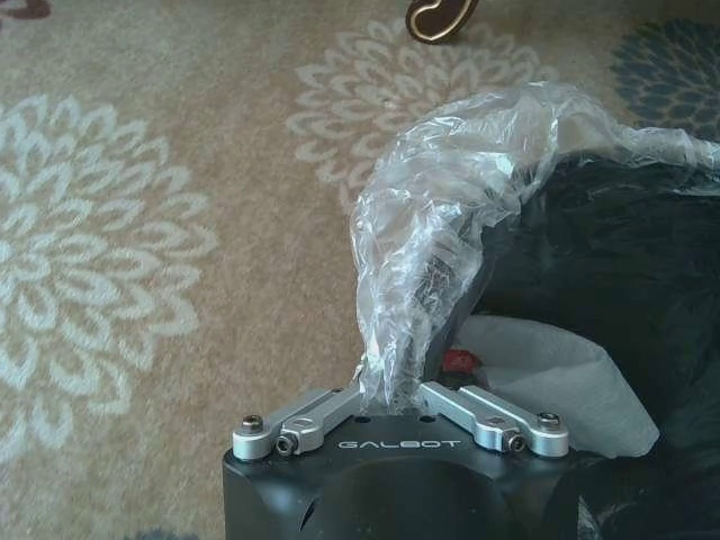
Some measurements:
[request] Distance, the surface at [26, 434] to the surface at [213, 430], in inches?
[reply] 6.6 in
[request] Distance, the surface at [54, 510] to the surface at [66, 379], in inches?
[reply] 4.5 in
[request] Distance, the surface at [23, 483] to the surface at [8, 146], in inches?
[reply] 15.2 in
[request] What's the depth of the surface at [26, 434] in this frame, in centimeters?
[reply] 40.8 cm
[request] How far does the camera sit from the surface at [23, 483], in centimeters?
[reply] 39.3 cm
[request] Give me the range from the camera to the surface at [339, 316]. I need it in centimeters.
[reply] 49.4 cm
